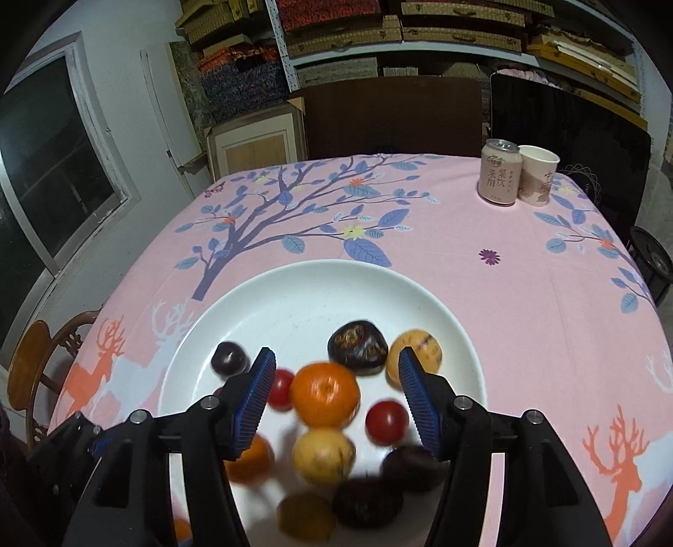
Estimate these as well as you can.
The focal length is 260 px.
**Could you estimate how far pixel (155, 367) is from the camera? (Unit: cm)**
Pixel (155, 367) sits about 23 centimetres away.

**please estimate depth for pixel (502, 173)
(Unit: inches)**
11 inches.

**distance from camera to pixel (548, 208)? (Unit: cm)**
Roughly 30 centimetres from the viewpoint.

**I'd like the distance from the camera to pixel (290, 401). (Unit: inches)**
Looks like 7 inches.

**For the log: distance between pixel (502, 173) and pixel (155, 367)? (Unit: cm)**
Roughly 51 centimetres in a straight line.

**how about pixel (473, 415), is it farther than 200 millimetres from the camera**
Nope.

